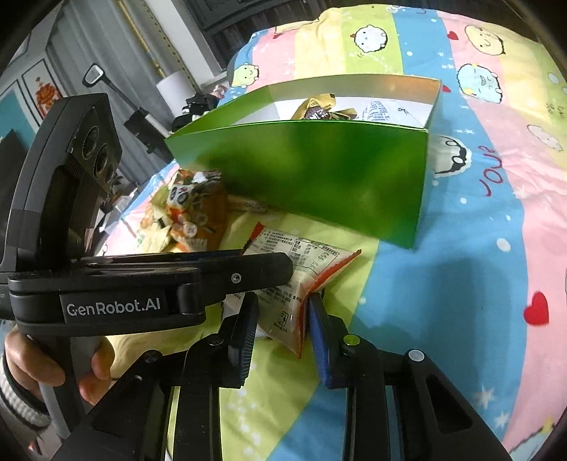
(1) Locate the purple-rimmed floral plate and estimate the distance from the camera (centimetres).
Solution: no purple-rimmed floral plate in view
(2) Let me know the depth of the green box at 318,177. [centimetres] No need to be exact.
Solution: 12 centimetres
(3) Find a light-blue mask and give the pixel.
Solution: not in this picture
